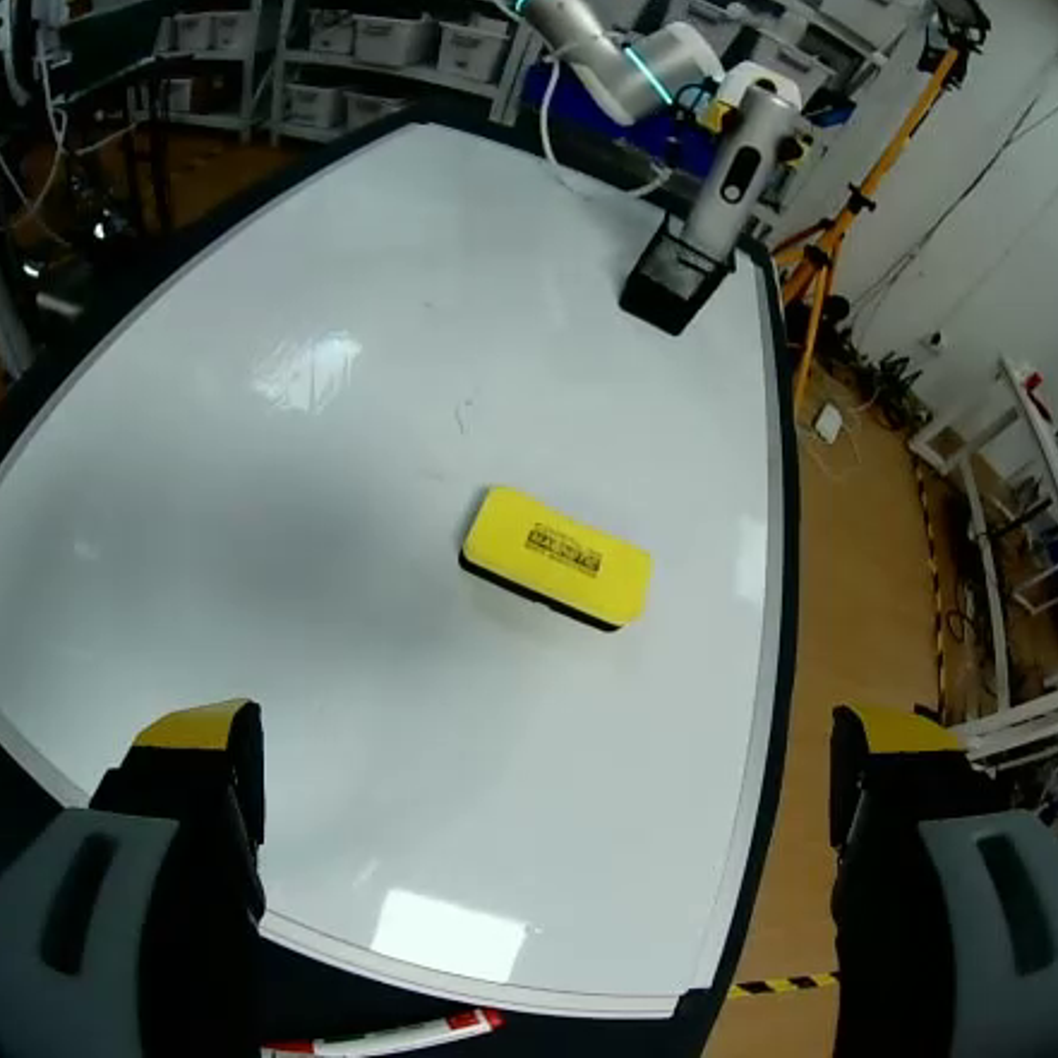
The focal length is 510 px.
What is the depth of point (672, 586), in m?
0.33
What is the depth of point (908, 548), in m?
1.71
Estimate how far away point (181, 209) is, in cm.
149.8
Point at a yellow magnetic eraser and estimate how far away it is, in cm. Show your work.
Pixel: (526, 548)
Endpoints: (473, 521), (645, 602)
Apparent size = √((645 − 473)² + (602 − 521)²) = 190 px
Actual size ≈ 11.1 cm
Distance = focal length × actual size ÷ apparent size = 510 × 11.1 ÷ 190 = 29.8 cm
